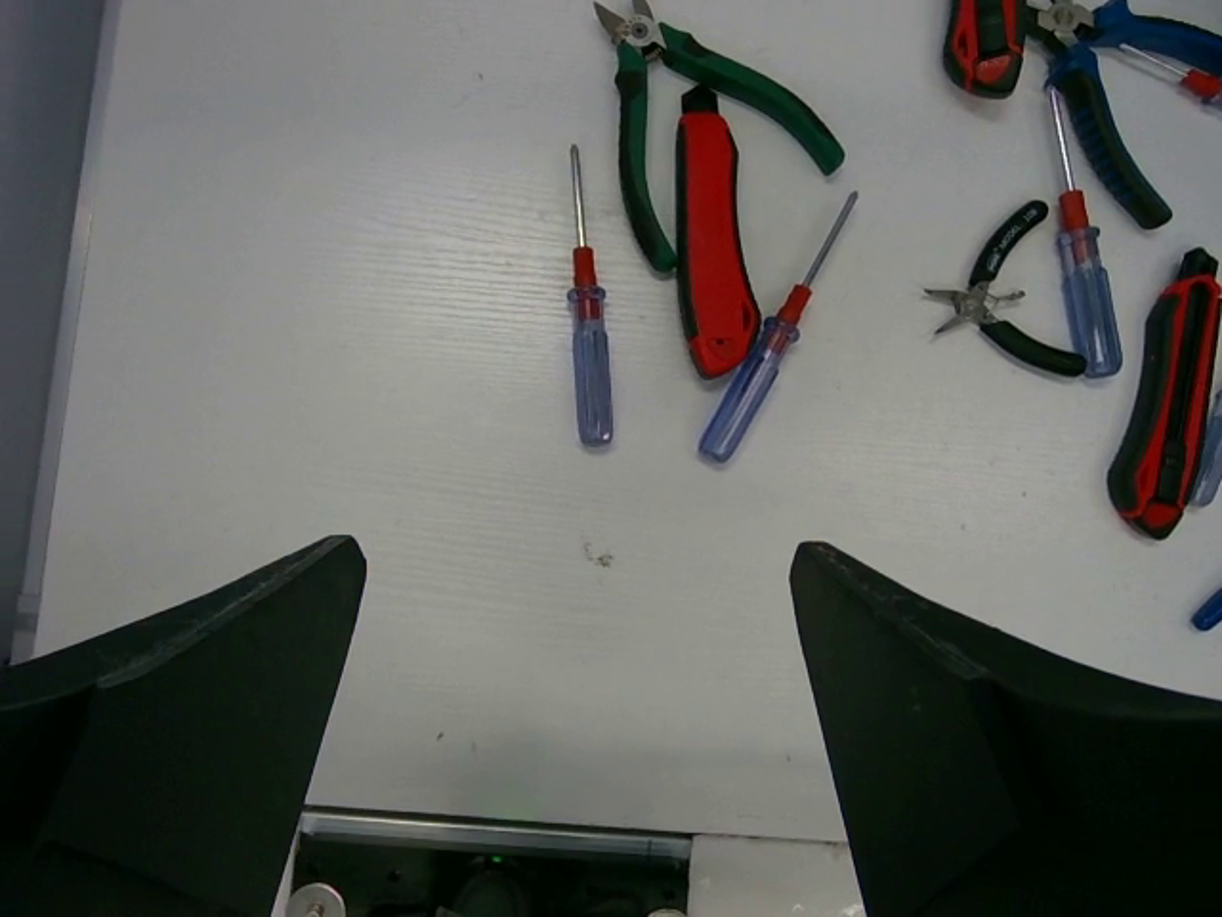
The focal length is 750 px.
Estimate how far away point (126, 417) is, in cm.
37.6
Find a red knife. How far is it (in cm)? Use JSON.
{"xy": [711, 237], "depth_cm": 38.0}
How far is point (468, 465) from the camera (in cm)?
38.5
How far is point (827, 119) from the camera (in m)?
0.405
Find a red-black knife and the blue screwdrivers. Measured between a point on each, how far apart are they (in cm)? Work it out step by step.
Red-black knife: at (1165, 392), depth ≈ 39.5 cm
Blue screwdrivers: at (589, 352), depth ≈ 37.8 cm
Offset in the image plane ≈ 30.9 cm
Depth offset = 39.5 − 37.8 = 1.7 cm
Straight-line distance = √(offset in the image plane² + depth offset²) = √(30.9² + 1.7²) = 30.9 cm
